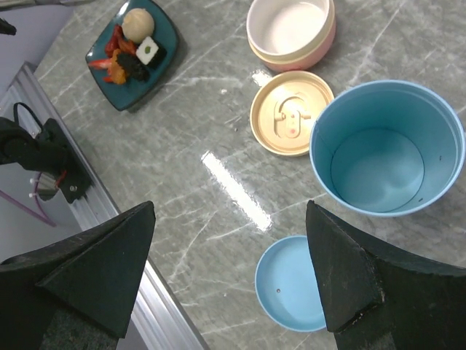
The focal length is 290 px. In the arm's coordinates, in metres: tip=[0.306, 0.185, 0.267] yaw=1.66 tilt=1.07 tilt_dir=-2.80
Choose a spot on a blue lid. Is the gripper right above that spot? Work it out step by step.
Blue lid: pixel (287, 291)
Going straight down, the gripper lands at: (314, 212)
Gap right in the image ≈ -0.035 m
Gap up in the image ≈ -0.099 m
Image right, in the arm's axes = (cos(yaw), sin(yaw)) = (cos(1.66), sin(1.66)) = (-0.089, 0.996)
Image up, in the arm's axes = (-sin(yaw), cos(yaw)) = (-0.996, -0.089)
Move = gap right × image right + gap up × image up = -0.035 × (-0.089, 0.996) + (-0.099) × (-0.996, -0.089) = (0.102, -0.026) m
Target = tip + move = (0.306, 0.185) + (0.102, -0.026) = (0.408, 0.159) m
Length of the move = √(0.102² + (-0.026)²) = 0.105 m
Lined up (within 0.02 m)? 0.105 ≥ 0.02, so no
